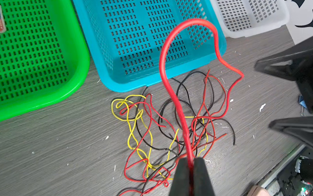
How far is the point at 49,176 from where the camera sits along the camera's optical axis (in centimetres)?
33.8

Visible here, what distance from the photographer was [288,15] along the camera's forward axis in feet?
1.279

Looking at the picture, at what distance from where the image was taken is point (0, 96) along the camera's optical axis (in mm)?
333

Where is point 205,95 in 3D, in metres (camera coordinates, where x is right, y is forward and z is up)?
(0.135, 0.419, 0.007)

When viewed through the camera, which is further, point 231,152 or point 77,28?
point 231,152

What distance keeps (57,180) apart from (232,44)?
513 mm

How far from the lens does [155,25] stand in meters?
0.406

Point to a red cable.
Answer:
(195, 20)

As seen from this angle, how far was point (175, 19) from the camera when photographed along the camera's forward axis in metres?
0.421

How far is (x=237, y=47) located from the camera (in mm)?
464

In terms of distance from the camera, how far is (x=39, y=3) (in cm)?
35.9

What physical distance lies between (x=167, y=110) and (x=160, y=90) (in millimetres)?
46

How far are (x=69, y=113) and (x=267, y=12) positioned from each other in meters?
0.589

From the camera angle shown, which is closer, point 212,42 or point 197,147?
point 212,42

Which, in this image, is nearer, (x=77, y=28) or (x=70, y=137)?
(x=77, y=28)

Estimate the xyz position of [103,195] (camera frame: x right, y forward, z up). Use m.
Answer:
(-0.092, 0.350, -0.166)

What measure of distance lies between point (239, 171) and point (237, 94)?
0.625 feet

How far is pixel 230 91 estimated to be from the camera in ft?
1.433
